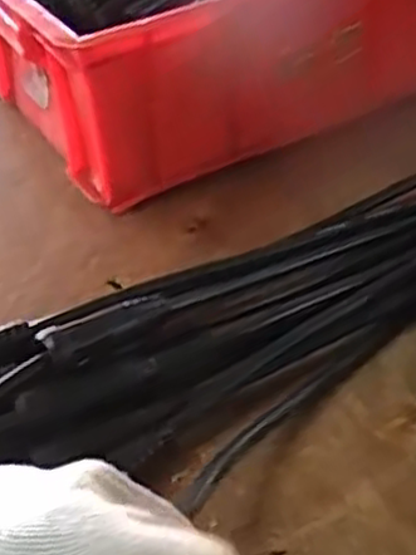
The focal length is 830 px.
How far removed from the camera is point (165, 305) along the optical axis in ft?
1.59

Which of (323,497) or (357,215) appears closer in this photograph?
(323,497)

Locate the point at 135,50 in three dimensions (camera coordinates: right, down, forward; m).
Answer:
(-0.049, -0.153, 0.557)

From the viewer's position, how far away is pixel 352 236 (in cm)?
56.3

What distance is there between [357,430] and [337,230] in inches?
6.10

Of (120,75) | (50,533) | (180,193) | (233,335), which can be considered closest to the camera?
(50,533)

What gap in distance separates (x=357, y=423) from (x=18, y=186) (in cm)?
34.5

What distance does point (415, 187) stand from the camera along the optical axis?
60.9 centimetres

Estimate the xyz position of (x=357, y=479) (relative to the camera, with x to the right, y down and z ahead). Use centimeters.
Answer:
(7.8, 10.5, 44.1)

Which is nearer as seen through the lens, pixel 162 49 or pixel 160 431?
pixel 160 431

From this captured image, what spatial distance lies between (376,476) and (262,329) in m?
0.11

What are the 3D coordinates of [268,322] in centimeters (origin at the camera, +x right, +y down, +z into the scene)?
(3.6, 2.6, 49.8)

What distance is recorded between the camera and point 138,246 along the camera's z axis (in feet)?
1.95

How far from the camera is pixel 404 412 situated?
473mm

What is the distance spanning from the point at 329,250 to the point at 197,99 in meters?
0.16

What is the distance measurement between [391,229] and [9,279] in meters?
0.27

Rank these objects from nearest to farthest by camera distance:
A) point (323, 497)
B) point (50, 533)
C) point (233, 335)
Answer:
point (50, 533), point (323, 497), point (233, 335)

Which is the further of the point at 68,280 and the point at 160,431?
the point at 68,280

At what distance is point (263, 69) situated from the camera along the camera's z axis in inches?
24.47

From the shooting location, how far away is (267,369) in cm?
48.3

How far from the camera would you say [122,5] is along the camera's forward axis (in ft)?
2.09

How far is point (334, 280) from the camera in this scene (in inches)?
20.86

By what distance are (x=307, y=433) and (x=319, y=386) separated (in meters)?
0.04
